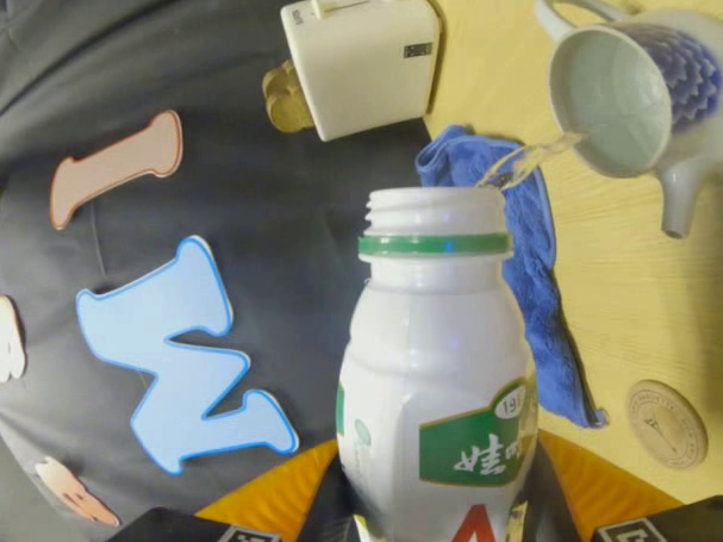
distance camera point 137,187 58.8 centimeters
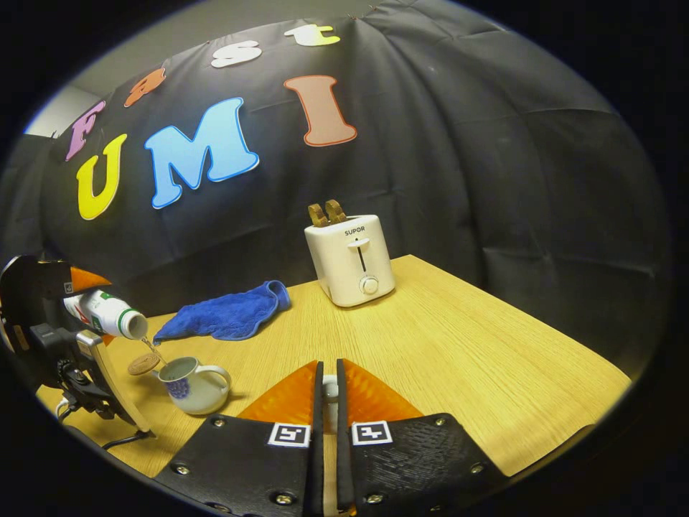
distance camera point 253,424 6.0 centimeters
